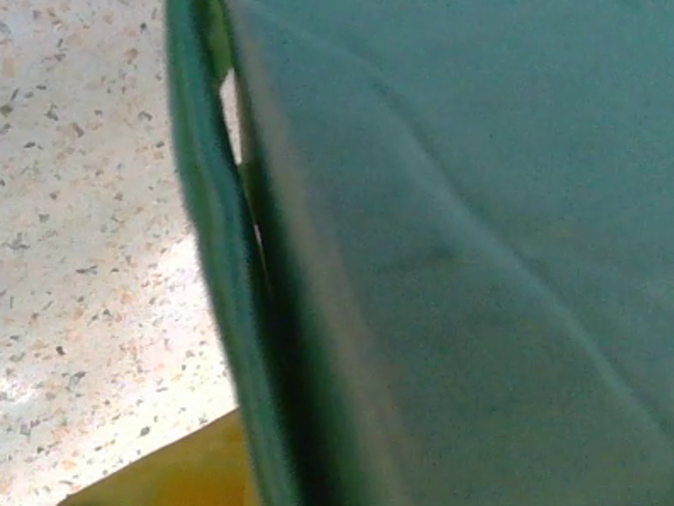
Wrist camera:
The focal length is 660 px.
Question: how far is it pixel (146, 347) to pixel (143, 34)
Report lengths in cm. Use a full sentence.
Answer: From pixel (146, 347) to pixel (143, 34) it is 10.3 centimetres.

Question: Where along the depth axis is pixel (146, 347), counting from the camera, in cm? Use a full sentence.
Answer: Along the camera's viewing axis, pixel (146, 347) is 22.5 centimetres out.

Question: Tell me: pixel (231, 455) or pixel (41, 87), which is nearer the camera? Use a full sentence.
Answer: Of pixel (41, 87) and pixel (231, 455), the one nearer the lens is pixel (231, 455).

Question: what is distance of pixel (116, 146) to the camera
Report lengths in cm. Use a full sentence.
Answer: From the lens, pixel (116, 146) is about 19.7 centimetres away.

